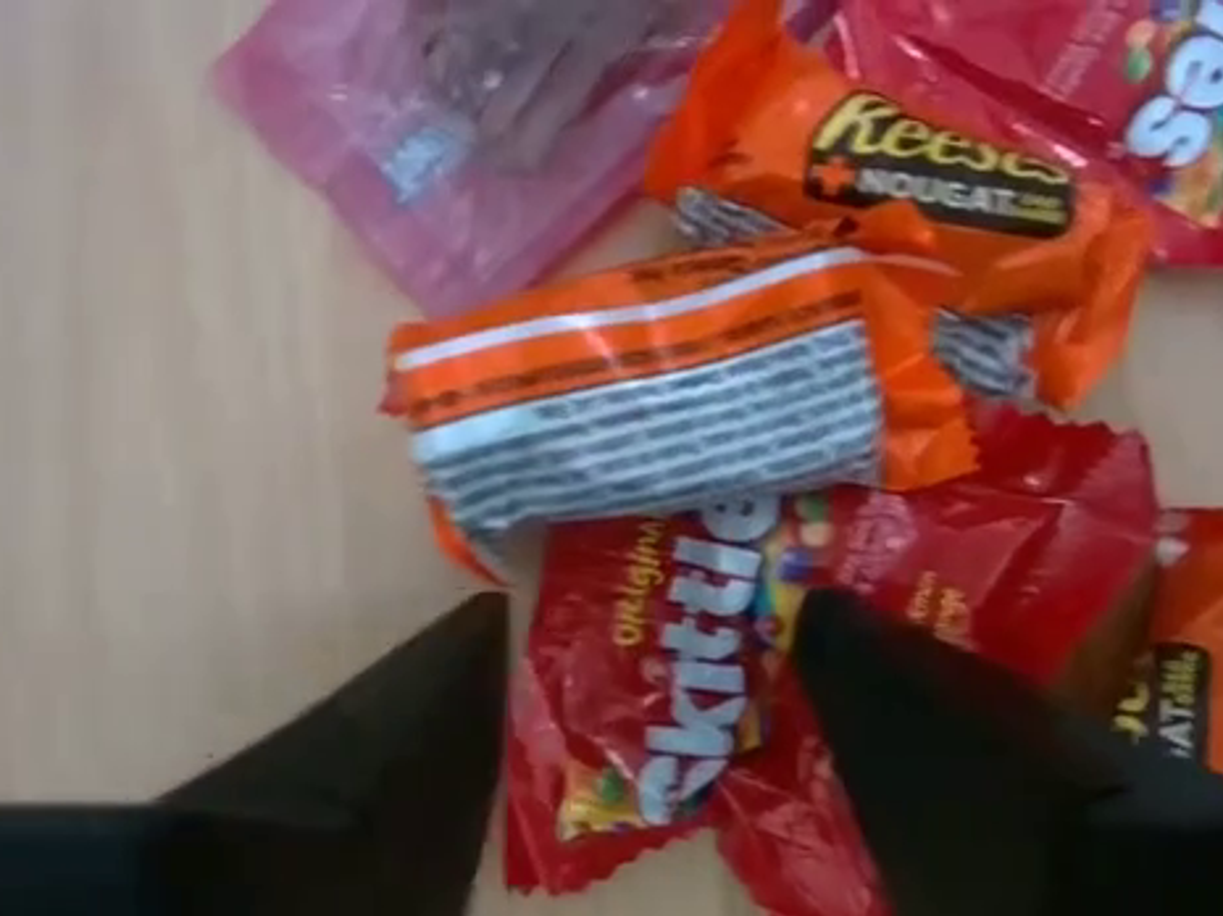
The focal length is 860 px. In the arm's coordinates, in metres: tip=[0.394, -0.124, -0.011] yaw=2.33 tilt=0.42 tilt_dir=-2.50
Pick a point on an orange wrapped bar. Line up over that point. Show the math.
Orange wrapped bar: at (669, 390)
Spot straight below the gripper: (677, 632)
Gap right in the image ≈ -0.006 m
Gap up in the image ≈ 0.025 m
Image right, in the arm's axes = (cos(yaw), sin(yaw)) = (cos(2.33), sin(2.33)) = (-0.688, 0.725)
Image up, in the arm's axes = (-sin(yaw), cos(yaw)) = (-0.725, -0.688)
Move = gap right × image right + gap up × image up = -0.006 × (-0.688, 0.725) + 0.025 × (-0.725, -0.688) = (-0.014, -0.022) m
Goal = tip + move = (0.394, -0.124) + (-0.014, -0.022) = (0.380, -0.146) m
Length of the move = √((-0.014)² + (-0.022)²) = 0.026 m
Lined up before moving (within 0.02 m)? 0.026 ≥ 0.02, so no
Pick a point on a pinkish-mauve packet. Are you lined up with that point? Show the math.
Pinkish-mauve packet: at (474, 96)
Spot straight below the gripper: (677, 632)
Gap right in the image ≈ -0.025 m
Gap up in the image ≈ 0.065 m
Image right, in the arm's axes = (cos(yaw), sin(yaw)) = (cos(2.33), sin(2.33)) = (-0.688, 0.725)
Image up, in the arm's axes = (-sin(yaw), cos(yaw)) = (-0.725, -0.688)
Move = gap right × image right + gap up × image up = -0.025 × (-0.688, 0.725) + 0.065 × (-0.725, -0.688) = (-0.030, -0.063) m
Goal = tip + move = (0.394, -0.124) + (-0.030, -0.063) = (0.364, -0.187) m
Length of the move = √((-0.030)² + (-0.063)²) = 0.070 m
Lined up (within 0.02 m)? 0.070 ≥ 0.02, so no
